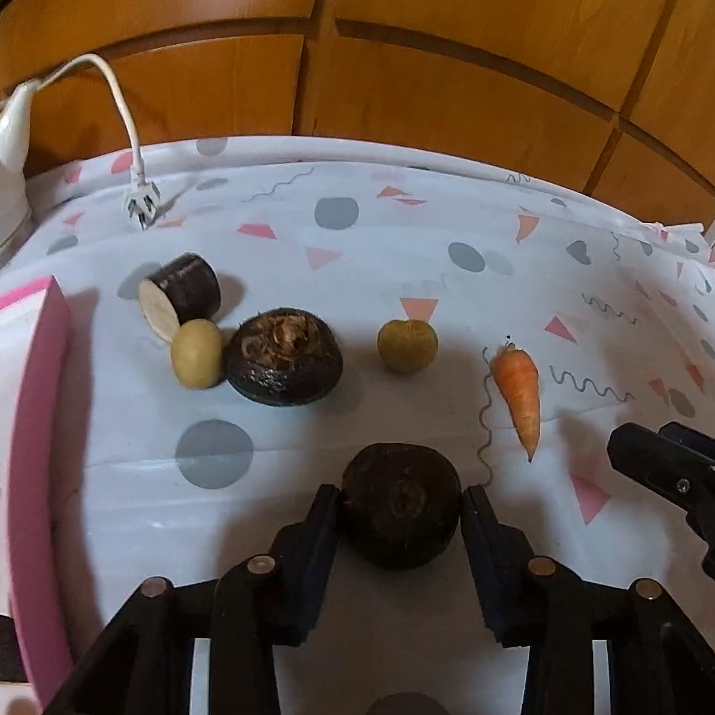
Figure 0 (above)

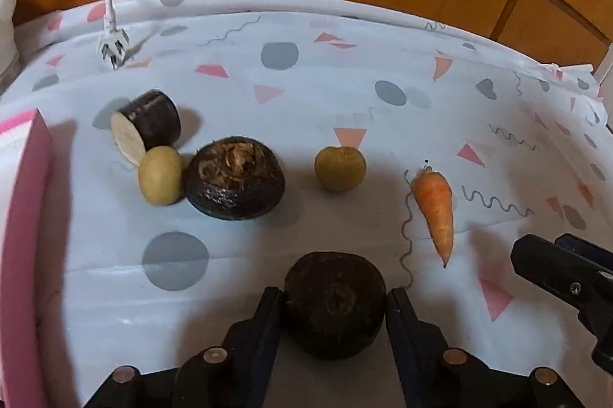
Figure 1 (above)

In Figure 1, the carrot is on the right.
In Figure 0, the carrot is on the right.
